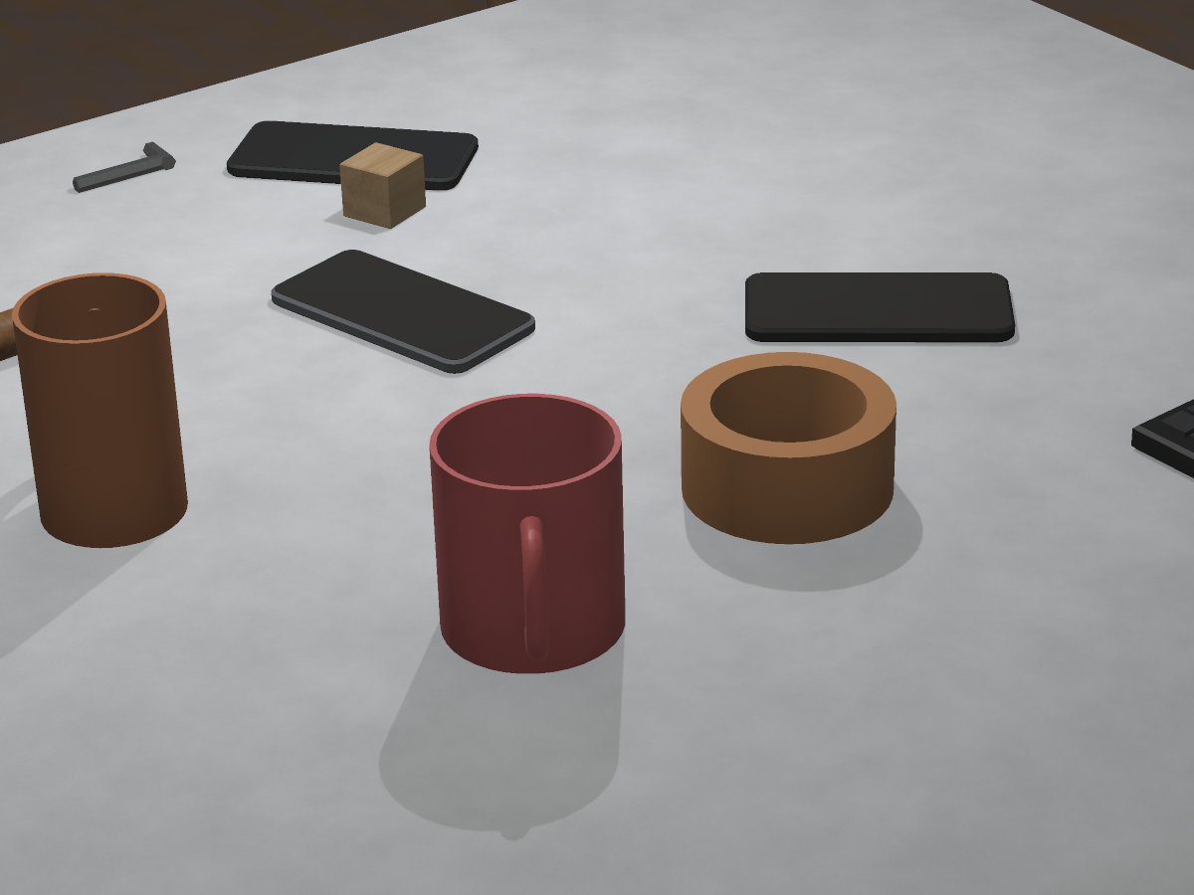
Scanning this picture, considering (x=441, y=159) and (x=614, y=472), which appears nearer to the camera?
(x=614, y=472)

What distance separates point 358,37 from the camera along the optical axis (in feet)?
12.137

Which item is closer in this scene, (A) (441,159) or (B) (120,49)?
(A) (441,159)

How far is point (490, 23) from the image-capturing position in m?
1.978

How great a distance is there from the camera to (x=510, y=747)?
1.264 meters

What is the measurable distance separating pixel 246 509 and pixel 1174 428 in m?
0.460

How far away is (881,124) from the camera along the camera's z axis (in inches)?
71.60

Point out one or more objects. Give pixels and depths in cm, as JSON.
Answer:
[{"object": "mug", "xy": [528, 543], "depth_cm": 125.2}, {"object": "hex key", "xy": [127, 169], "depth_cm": 177.1}]

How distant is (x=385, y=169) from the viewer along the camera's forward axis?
169.6 centimetres

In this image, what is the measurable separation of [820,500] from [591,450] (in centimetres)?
12.4

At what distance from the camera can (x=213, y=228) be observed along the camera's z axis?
1.714m

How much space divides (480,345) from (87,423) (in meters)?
0.261

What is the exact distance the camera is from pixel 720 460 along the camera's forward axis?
139.2 cm

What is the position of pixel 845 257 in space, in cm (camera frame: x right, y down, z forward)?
(14.1, -10.8, 166.2)

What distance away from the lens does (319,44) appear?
12.082ft

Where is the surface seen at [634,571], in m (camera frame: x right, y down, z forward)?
(0.018, 0.058, 1.383)

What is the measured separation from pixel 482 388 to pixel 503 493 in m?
0.280

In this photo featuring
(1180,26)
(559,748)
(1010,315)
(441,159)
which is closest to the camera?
(559,748)
